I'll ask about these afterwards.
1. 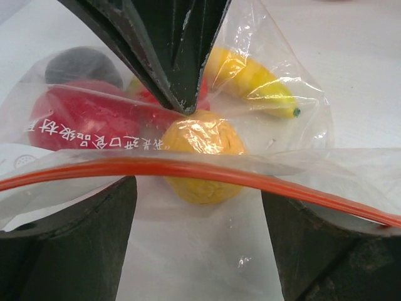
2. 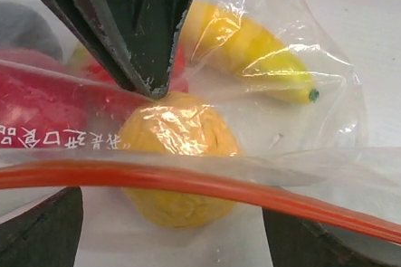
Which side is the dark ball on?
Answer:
Left.
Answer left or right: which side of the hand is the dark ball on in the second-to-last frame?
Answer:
Left.
